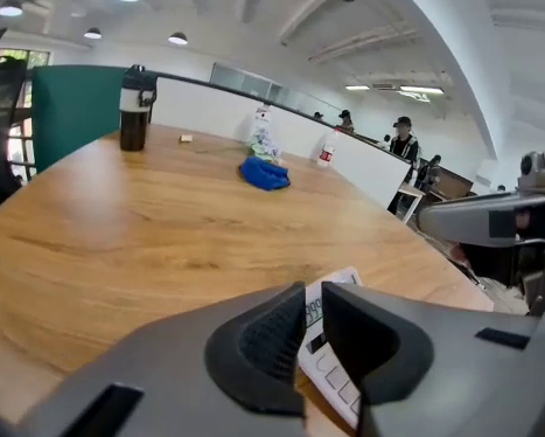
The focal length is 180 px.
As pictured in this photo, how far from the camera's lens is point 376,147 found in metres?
0.945

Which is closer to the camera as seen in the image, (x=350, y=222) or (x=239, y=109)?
(x=350, y=222)

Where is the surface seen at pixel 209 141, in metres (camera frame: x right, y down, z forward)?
(-0.248, -0.283, 0.633)

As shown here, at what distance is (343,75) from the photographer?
4221 millimetres

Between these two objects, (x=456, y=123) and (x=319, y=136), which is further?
(x=456, y=123)

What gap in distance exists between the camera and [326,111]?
15.655 ft

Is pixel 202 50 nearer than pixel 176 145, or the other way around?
pixel 176 145

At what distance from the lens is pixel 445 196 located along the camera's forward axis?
2.787 m

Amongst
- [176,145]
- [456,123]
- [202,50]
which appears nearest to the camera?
[176,145]

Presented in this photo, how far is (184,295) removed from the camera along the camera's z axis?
17.3 cm

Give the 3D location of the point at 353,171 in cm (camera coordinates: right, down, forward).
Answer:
(50.7, -29.9, 100.9)

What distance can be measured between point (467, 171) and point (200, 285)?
16.544 feet

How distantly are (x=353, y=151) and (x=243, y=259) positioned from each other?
97.3 centimetres

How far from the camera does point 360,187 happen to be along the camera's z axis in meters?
1.104

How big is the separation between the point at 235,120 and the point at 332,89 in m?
5.733

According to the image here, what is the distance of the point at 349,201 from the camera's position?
533 millimetres

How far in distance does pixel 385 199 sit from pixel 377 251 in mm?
1187

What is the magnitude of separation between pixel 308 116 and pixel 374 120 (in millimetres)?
5015

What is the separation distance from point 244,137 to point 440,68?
13.929 ft

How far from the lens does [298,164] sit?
2.399 feet

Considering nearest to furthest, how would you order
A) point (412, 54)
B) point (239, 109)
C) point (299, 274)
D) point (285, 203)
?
point (299, 274), point (285, 203), point (239, 109), point (412, 54)

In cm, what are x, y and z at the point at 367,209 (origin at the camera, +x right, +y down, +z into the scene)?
(30.3, -2.4, 51.3)

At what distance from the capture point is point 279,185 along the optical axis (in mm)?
436
